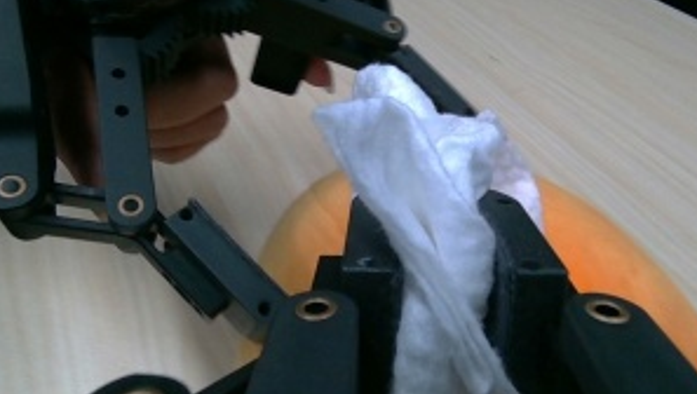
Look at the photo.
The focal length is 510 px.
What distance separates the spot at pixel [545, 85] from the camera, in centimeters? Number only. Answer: 37.0
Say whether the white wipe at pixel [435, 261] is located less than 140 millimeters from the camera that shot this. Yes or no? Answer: Yes
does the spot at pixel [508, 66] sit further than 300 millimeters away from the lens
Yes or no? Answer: Yes
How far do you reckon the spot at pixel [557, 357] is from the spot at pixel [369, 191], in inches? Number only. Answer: 1.5
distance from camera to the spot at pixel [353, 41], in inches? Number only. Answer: 6.4
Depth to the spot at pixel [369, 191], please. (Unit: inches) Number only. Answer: 3.3
